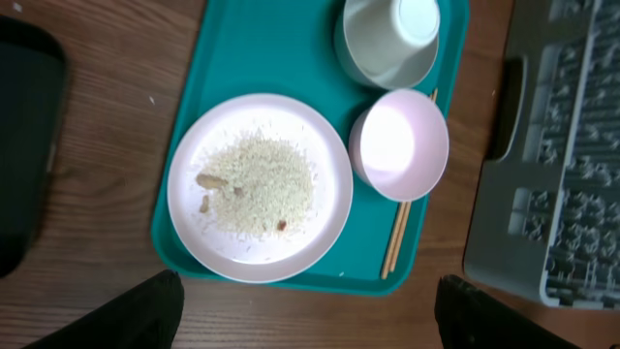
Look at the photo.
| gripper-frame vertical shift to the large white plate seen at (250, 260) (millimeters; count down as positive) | 147 |
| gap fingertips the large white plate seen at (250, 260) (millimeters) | 240 |
